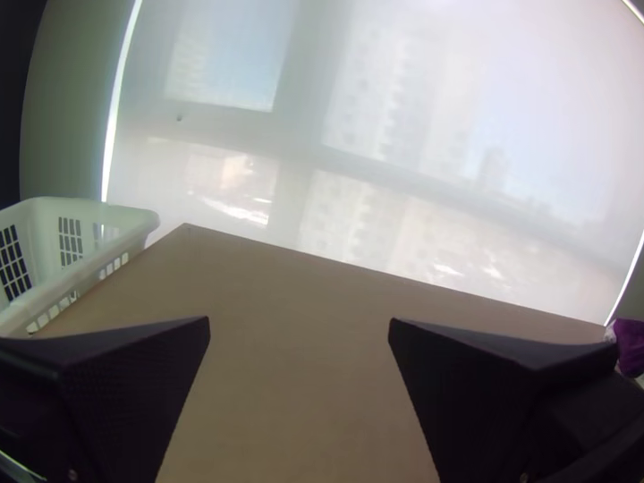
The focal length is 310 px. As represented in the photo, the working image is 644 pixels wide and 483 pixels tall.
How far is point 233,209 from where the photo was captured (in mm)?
776

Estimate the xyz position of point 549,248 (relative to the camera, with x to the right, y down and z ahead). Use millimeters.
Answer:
(711, 16, 769)

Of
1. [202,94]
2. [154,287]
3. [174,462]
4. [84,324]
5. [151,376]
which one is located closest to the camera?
[151,376]

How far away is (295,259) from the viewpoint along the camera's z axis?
21.09 inches

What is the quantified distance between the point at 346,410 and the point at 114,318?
0.843ft

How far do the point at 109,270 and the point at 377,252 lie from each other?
0.63 m

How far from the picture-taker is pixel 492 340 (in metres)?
0.07

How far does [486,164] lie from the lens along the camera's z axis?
713mm

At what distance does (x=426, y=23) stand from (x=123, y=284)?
84.7cm

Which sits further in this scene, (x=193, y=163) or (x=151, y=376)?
(x=193, y=163)

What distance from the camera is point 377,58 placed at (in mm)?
646

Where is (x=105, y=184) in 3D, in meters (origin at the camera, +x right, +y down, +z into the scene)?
(-0.653, -0.179, 0.762)

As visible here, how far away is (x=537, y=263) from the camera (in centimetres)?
78.7

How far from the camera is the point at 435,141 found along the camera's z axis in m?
0.71

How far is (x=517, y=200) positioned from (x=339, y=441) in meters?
0.80

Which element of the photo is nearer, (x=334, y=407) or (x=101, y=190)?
(x=334, y=407)

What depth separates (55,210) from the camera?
1.603 ft

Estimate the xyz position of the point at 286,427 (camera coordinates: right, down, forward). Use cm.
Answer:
(-2.6, 15.2, 21.9)

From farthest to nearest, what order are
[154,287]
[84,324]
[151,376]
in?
[154,287]
[84,324]
[151,376]

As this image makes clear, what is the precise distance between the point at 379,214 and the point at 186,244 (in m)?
0.48

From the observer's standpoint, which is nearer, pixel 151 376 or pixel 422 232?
pixel 151 376

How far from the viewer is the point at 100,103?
68.1cm

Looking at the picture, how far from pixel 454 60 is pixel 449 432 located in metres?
0.82
